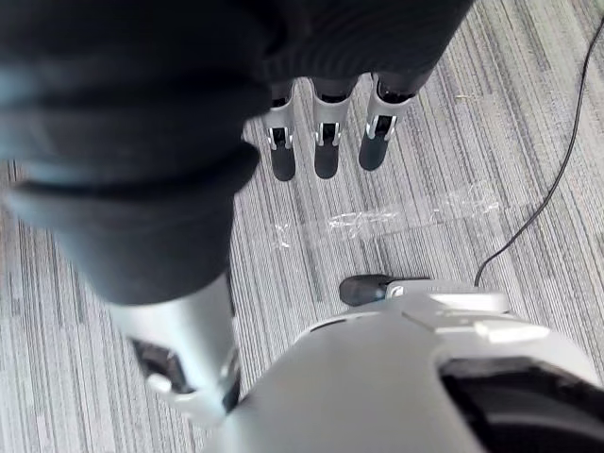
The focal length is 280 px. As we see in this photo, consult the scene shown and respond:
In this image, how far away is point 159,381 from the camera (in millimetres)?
62

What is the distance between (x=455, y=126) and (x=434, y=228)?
202 mm

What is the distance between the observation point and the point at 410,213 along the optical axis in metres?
0.559

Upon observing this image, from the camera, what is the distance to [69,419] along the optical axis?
0.749 metres

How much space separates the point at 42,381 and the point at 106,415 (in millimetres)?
245

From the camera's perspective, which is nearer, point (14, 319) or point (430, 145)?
point (430, 145)

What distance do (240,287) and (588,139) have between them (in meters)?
0.719

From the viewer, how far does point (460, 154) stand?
1.786 ft

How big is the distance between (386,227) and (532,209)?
254mm

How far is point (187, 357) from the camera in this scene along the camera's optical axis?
0.061 metres

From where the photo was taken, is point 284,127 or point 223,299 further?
point 284,127

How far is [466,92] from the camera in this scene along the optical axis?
0.548 metres

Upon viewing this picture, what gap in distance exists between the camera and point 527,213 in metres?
0.513

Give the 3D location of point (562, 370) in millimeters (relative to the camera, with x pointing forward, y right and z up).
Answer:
(80, 76, -38)

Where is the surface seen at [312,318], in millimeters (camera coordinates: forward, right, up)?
(594, 38, -168)

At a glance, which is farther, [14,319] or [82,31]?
[14,319]

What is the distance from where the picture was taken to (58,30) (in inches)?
1.24

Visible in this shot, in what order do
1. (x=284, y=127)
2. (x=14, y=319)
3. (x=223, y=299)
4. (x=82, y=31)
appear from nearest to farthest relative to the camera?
(x=82, y=31), (x=223, y=299), (x=284, y=127), (x=14, y=319)

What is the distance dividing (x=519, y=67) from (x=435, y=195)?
0.283 metres

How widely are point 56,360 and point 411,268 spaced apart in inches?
37.52

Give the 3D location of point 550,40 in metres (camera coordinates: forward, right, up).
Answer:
(0.517, 0.478, 0.371)

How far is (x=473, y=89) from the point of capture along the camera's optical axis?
54.5 centimetres

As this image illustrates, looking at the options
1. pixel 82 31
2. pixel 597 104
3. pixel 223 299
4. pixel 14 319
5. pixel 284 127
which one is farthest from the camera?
pixel 14 319
